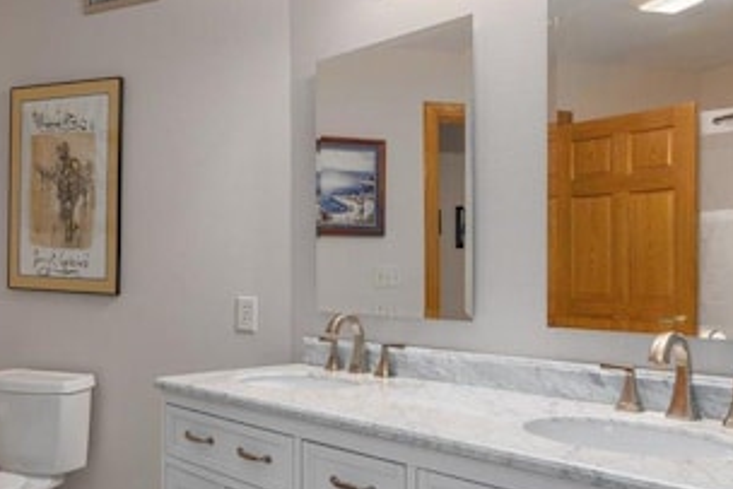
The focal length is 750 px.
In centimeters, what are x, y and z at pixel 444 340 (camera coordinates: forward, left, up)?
(208, -21, -27)

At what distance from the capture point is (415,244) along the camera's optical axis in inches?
84.1

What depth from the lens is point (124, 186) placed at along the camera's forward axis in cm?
270

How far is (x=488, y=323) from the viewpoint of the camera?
198 centimetres

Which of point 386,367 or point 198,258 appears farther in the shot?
point 198,258

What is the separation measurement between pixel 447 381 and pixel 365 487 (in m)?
0.60

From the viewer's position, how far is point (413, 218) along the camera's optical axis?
214cm

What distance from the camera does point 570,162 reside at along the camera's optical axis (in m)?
1.85

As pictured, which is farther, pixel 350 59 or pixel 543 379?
pixel 350 59

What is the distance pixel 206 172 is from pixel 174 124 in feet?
0.73

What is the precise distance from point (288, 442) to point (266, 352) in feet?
2.72

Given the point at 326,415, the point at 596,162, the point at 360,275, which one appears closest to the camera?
the point at 326,415

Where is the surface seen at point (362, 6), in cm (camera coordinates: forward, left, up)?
(229, 2, 71)

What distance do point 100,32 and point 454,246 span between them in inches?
64.6

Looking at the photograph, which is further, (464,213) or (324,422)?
(464,213)

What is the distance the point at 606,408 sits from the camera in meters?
1.68

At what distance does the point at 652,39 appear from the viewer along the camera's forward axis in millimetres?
1728

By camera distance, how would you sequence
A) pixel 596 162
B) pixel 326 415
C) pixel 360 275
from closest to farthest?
pixel 326 415 < pixel 596 162 < pixel 360 275

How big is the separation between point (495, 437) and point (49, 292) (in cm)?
207

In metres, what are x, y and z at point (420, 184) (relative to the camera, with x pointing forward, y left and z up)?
(2.13, -0.14, 0.16)

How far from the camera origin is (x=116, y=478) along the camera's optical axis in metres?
2.65

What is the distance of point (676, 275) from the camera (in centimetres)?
168

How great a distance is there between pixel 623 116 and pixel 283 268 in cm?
113
